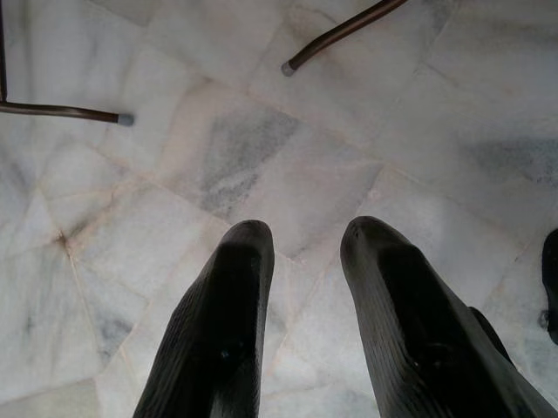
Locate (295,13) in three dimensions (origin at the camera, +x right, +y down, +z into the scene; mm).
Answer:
(27, -410, 731)

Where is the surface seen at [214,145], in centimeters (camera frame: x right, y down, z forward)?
(-14.2, -13.8, 75.3)

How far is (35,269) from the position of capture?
33.43 inches

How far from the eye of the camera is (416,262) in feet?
0.235

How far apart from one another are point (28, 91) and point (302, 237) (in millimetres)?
769

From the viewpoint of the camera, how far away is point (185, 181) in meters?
0.765

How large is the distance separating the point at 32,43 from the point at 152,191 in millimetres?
499

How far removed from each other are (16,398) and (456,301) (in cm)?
112.6

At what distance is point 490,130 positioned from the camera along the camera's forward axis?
2.057 feet

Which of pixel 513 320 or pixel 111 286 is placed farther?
pixel 111 286

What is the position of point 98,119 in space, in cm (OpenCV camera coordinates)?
(-39.9, -19.9, 77.1)

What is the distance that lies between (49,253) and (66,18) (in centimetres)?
57.0

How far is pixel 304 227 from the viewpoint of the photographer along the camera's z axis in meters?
0.697

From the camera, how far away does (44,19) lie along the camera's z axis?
2.835 ft

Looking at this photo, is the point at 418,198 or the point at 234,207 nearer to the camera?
the point at 418,198

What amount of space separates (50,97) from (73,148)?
14.7 centimetres

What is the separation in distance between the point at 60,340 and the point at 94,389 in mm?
140

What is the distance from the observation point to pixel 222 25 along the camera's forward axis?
785 millimetres

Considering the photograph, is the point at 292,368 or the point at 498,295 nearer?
the point at 498,295

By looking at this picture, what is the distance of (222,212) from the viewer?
740 mm

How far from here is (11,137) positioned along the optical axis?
0.874 m
